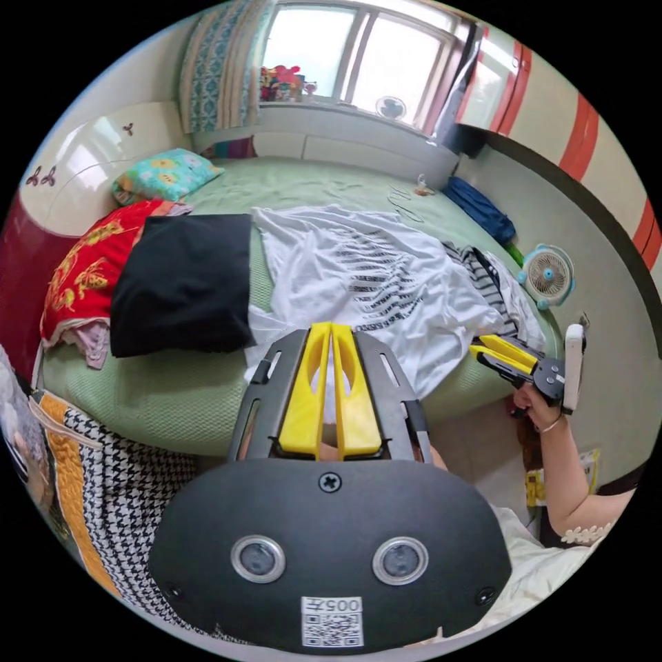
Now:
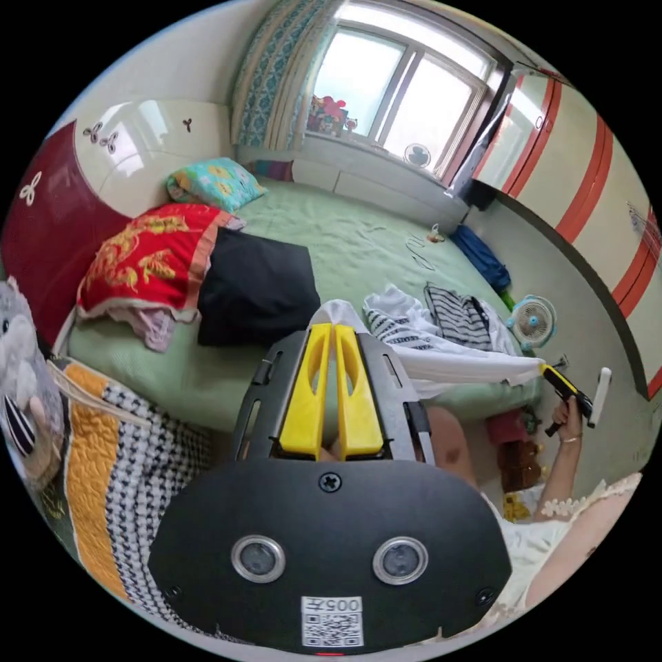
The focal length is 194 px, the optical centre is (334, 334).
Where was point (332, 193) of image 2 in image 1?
[301, 160]
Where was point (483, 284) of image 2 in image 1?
[484, 236]
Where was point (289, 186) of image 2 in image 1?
[251, 161]
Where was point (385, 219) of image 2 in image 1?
[362, 177]
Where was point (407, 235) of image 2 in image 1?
[388, 189]
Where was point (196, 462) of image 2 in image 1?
[166, 478]
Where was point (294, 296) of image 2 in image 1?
[211, 275]
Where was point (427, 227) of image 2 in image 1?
[413, 181]
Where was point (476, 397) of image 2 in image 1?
[492, 377]
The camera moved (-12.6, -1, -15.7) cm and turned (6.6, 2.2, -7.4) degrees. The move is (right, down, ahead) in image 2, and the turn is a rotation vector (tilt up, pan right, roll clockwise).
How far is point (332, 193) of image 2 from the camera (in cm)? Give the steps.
Match in image 1: (301, 160)
Lens distortion: too large to triangulate
Depth ≈ 144.3 cm
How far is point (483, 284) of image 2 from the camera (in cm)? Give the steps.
Match in image 1: (484, 236)
Lens distortion: too large to triangulate
Depth ≈ 125.0 cm
